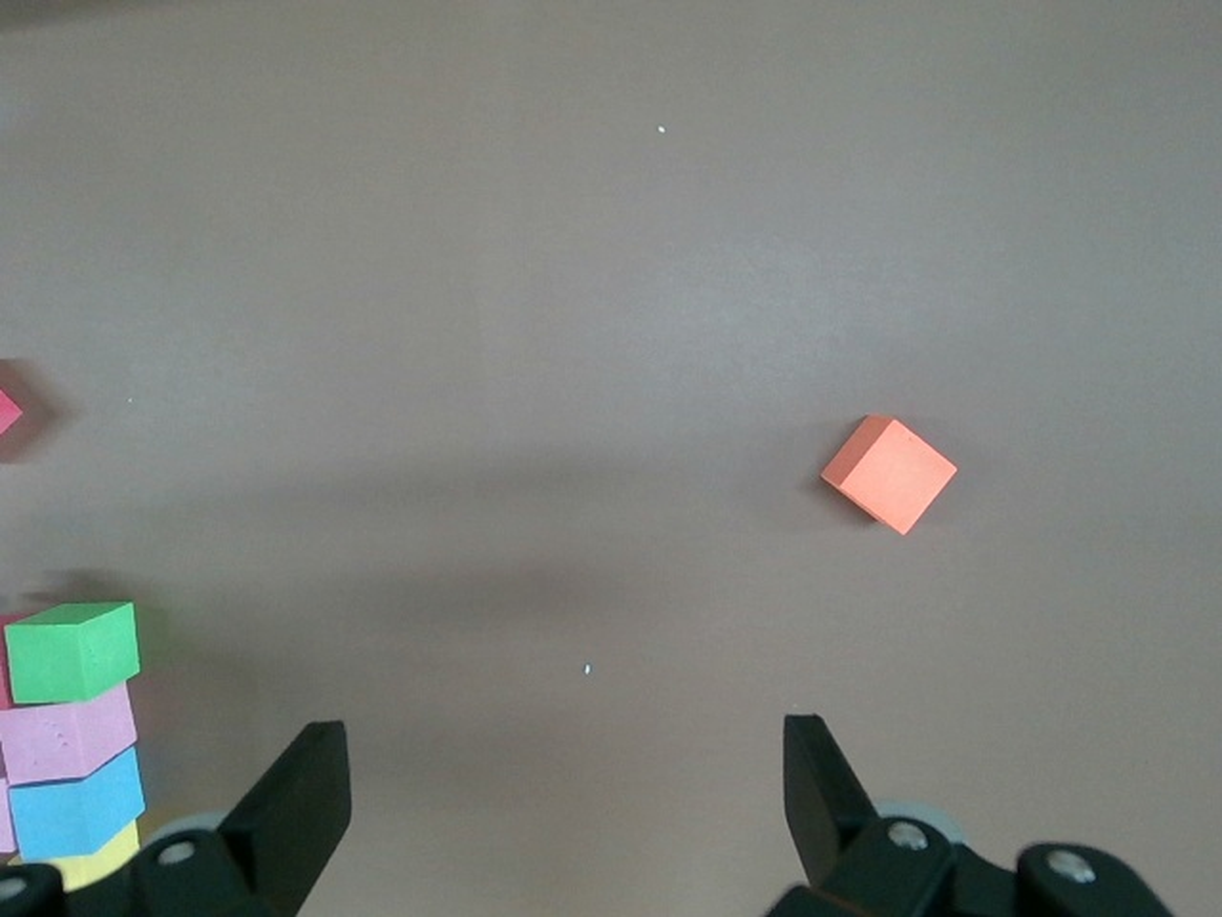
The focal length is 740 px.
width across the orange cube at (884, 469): 75 mm
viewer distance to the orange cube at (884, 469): 527 mm
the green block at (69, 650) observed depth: 559 mm
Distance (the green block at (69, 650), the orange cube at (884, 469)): 626 mm
